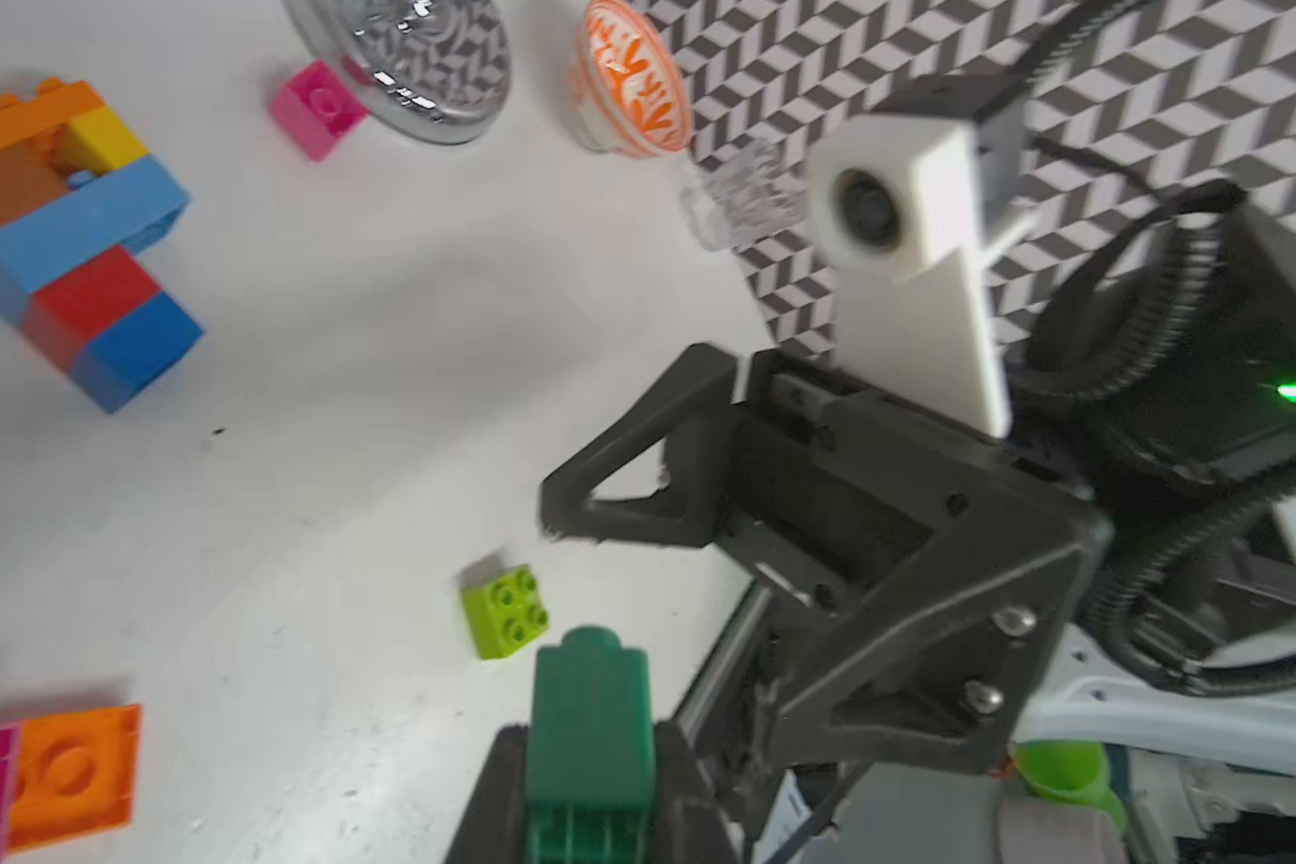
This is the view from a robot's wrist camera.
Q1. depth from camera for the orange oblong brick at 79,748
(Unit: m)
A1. 0.197 meters.

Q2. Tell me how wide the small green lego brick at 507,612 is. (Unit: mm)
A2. 36 millimeters.

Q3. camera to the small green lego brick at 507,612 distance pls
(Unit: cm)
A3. 31.6 centimeters.

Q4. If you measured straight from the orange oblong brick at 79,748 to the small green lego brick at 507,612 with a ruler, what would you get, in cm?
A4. 16.9 centimeters.

